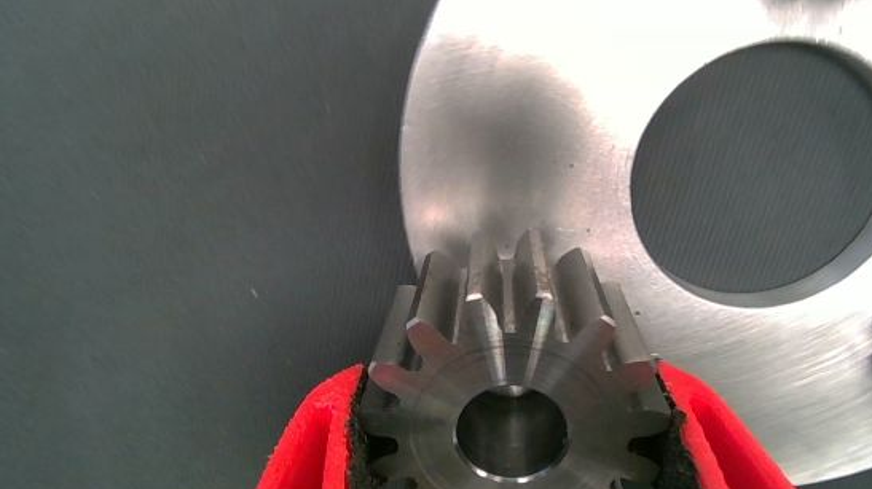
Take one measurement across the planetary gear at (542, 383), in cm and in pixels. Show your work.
Actual size ≈ 3.7 cm
Opposite edges: (381, 436), (647, 350)
Apparent size = √((647 - 381)² + (436 - 350)²) = 280 px
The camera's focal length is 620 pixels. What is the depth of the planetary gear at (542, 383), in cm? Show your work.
Depth = focal length × actual size / apparent size = 620 × 3.7 / 280 = 8.2 cm
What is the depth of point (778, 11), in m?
0.10
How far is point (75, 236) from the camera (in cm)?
13.3
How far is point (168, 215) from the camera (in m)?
0.13
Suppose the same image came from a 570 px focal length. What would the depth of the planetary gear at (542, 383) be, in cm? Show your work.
Depth = focal length × actual size / apparent size = 570 × 3.7 / 280 = 7.5 cm
